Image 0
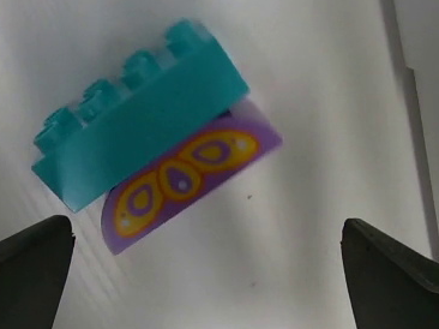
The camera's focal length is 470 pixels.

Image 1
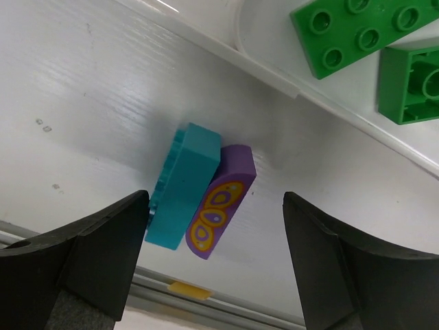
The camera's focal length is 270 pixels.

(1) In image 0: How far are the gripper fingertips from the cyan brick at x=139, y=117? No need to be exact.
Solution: Roughly 0.04 metres.
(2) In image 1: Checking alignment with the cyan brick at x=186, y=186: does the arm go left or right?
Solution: Left.
